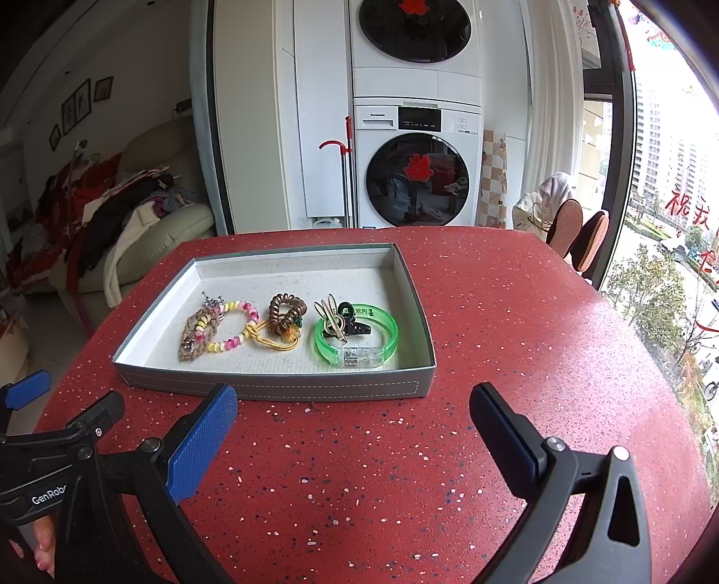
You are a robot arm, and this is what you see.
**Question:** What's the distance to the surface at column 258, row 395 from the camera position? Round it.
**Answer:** 0.20 m

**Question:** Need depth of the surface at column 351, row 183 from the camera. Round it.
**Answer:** 1.04 m

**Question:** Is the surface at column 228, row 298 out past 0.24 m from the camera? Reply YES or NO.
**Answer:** YES

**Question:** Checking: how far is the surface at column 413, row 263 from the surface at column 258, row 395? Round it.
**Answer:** 0.27 m

